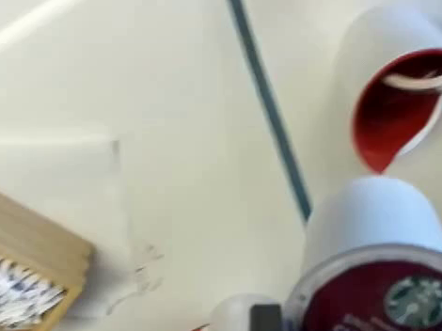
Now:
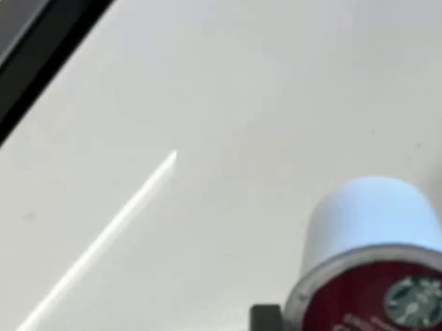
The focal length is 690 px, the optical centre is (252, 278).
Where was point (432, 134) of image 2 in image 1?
[176, 61]
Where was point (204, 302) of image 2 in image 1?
[17, 118]
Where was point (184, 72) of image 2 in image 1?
out of view
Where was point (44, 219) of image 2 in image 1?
out of view
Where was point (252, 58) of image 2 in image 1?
out of view
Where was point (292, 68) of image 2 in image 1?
out of view
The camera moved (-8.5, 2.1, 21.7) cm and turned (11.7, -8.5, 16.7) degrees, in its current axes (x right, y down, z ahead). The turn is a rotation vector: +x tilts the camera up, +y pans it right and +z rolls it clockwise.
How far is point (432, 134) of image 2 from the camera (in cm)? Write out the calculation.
Match in image 1: (176, 61)
Lens distortion: small
With the camera's turn undone = (176, 61) rotated by (-11.7, 8.5, -16.7) degrees = (242, 223)
Disparity in x = 242 - 432 = -190 px
Pixels from centre = 242 - 252 = -10 px
Depth = (focal length * move right - pixels from centre * move ahead) / disparity = (690 * (-8.5) - (-10) * 21.7) / (-190) = (-5865 - (-217)) / (-190) = -5648 / (-190) = 29.7 cm
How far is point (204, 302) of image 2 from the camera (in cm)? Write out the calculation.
Match in image 1: (17, 118)
Lens distortion: small
With the camera's turn undone = (17, 118) rotated by (-11.7, 8.5, -16.7) degrees = (115, 319)
Disparity in x = 115 - 204 = -89 px
Pixels from centre = 115 - 252 = -137 px
Depth = (focal length * move right - pixels from centre * move ahead) / disparity = (690 * (-8.5) - (-137) * 21.7) / (-89) = (-5865 - (-2972.9)) / (-89) = -2892.1 / (-89) = 32.5 cm
